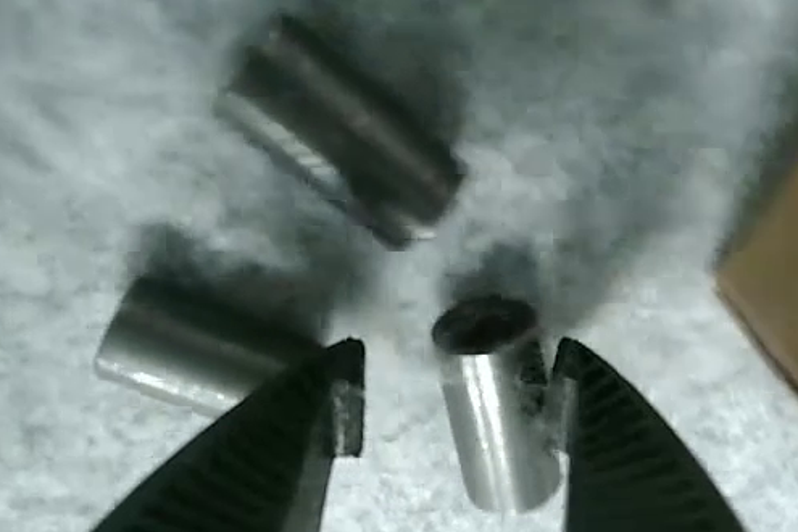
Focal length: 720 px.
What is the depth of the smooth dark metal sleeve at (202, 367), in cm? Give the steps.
Physical size ≈ 1.7 cm
Edge pixels: (188, 406), (226, 306)
Size in pixels = √((226 − 188)² + (406 − 306)²) = 107 px
Depth = focal length × physical size ÷ size in pixels = 720 × 1.7 ÷ 107 = 11.4 cm
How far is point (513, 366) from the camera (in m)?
0.12
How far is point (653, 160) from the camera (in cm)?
11.9
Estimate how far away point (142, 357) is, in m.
0.12
